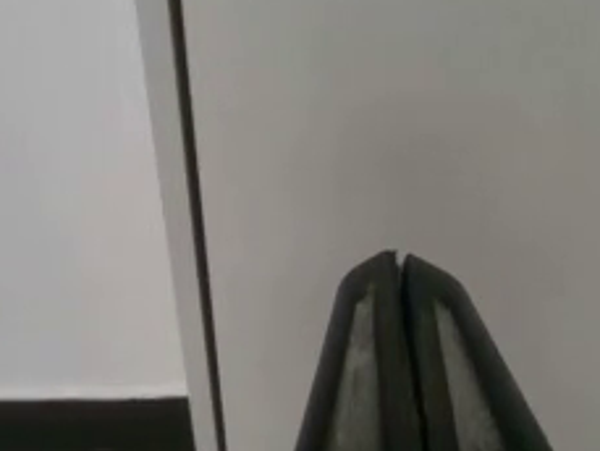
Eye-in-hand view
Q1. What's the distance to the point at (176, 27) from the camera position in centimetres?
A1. That's 28cm.

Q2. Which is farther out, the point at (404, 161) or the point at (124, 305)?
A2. The point at (124, 305) is further.

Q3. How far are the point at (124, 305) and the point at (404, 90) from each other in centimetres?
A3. roughly 50cm

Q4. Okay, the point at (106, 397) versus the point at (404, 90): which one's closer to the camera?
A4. Should be the point at (404, 90).

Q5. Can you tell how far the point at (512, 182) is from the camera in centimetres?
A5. It's roughly 32cm from the lens.

